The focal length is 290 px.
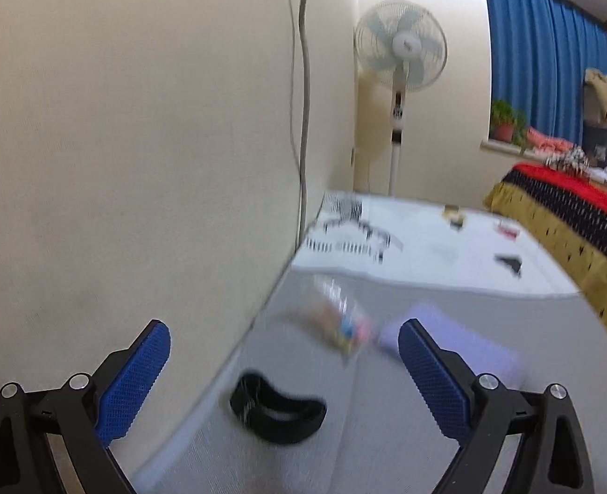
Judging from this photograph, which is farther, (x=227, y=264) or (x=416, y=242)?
(x=416, y=242)

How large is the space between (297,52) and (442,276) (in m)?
0.350

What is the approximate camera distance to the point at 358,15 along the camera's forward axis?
1.130 metres

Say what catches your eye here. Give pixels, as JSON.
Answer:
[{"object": "black band", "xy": [278, 412]}, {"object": "purple foam net", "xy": [458, 342]}]

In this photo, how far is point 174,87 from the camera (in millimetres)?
121

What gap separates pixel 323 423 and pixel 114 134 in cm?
21.3

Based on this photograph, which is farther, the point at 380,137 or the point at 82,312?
the point at 380,137

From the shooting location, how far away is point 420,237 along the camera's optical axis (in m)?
0.479

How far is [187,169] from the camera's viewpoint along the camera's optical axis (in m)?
0.148

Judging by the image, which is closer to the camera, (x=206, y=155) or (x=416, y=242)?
(x=206, y=155)

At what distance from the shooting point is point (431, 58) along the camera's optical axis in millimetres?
995

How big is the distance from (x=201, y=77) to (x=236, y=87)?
1.87 inches

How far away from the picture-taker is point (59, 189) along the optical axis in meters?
0.072

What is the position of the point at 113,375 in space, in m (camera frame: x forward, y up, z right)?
(0.066, -0.039, -0.056)

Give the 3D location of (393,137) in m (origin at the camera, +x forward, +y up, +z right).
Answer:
(1.267, 0.522, 0.437)

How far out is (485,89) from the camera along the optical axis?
1.199 meters

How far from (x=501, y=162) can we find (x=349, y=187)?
97.6 centimetres

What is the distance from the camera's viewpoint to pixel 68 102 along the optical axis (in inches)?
2.57
